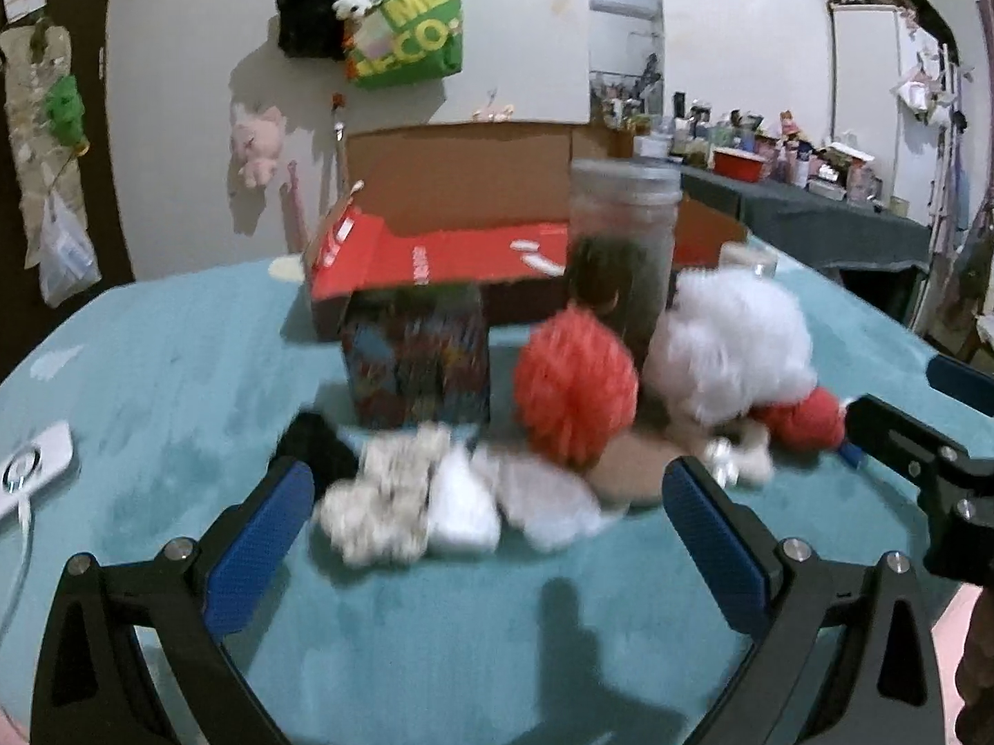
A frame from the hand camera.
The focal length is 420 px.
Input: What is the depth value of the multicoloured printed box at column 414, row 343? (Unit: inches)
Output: About 7.4 in.
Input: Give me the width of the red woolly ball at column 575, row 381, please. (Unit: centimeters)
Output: About 4.9 cm.
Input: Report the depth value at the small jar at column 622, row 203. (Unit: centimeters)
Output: About 17.6 cm.
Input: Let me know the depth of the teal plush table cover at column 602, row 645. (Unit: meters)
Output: About 0.110 m.
